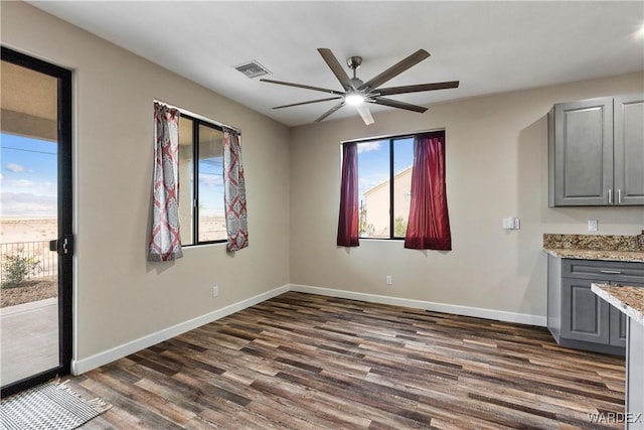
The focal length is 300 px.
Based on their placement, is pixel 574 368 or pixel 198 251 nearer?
pixel 574 368

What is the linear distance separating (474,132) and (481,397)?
3.03m

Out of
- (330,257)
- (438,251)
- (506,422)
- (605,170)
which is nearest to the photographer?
(506,422)

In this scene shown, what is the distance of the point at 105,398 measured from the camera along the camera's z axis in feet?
6.98

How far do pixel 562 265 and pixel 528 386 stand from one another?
4.20 feet

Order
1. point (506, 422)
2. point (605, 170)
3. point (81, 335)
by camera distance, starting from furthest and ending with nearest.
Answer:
1. point (605, 170)
2. point (81, 335)
3. point (506, 422)

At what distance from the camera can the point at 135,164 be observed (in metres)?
2.85

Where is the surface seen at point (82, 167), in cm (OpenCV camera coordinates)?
(-197, -39, 246)

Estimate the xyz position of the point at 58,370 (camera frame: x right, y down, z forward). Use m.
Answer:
(-2.09, 1.23, 2.39)

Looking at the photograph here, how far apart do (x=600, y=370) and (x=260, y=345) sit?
297 centimetres

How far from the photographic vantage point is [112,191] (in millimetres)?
2668

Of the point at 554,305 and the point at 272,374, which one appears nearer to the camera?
the point at 272,374

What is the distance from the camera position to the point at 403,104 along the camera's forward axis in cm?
288

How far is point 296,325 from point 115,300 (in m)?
1.84

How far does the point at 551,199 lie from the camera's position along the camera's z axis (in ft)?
11.0

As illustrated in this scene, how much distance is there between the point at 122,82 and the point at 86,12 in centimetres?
58

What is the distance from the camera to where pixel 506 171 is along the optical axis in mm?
3684

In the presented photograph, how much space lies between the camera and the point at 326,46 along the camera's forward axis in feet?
8.86

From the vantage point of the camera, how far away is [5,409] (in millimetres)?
1994

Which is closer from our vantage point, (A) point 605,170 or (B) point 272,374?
(B) point 272,374

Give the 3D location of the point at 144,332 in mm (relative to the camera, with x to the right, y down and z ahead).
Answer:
(-1735, 1150, 2930)

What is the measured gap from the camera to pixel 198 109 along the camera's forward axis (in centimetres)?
348

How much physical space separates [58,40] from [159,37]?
0.71 metres
